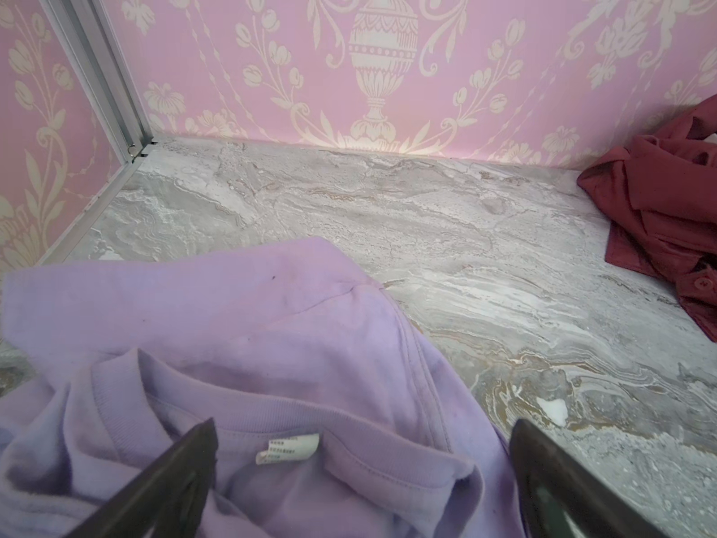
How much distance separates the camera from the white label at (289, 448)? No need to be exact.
Around 14 cm.
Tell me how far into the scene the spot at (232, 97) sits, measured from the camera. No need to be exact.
It's roughly 39 cm from the lens.
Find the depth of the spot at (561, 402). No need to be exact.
I'd estimate 22 cm.
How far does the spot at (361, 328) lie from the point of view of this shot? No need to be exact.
19 cm, roughly.
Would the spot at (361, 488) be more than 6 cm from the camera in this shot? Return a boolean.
true
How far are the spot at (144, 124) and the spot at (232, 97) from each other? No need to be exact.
I get 13 cm.
